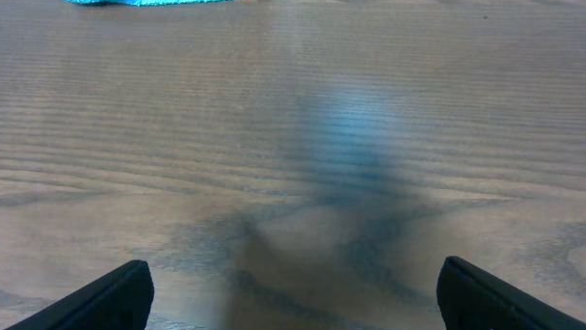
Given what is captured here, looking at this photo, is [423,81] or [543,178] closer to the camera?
[543,178]

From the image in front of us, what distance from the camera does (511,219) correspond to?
0.623 ft

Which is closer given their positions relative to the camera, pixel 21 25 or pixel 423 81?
pixel 423 81

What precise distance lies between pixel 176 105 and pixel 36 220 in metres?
0.113

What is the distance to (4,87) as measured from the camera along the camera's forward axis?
0.762 feet

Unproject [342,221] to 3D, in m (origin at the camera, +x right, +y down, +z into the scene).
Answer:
(0.030, 0.034, 0.189)

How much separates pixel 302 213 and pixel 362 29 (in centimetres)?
16.5

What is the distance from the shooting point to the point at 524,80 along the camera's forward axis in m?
0.235

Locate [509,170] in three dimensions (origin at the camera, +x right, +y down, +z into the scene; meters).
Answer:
(0.141, 0.003, 0.204)

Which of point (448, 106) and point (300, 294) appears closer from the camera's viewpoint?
point (300, 294)

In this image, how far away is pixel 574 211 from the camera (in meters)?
0.192

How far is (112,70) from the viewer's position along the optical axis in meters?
0.239

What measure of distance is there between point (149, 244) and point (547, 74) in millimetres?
307

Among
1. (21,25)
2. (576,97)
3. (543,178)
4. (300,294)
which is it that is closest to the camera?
(300,294)

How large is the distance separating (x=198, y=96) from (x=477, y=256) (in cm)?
21.0

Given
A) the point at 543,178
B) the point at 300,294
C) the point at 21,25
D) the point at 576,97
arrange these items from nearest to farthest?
the point at 300,294, the point at 543,178, the point at 576,97, the point at 21,25

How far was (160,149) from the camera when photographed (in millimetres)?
210

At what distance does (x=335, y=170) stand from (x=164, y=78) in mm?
147

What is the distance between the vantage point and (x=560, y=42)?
0.252 m

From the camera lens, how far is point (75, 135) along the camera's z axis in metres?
0.215

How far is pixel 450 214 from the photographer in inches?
7.53

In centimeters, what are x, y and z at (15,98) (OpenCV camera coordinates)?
(-20.6, -4.9, 22.8)

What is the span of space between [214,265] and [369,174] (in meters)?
0.110
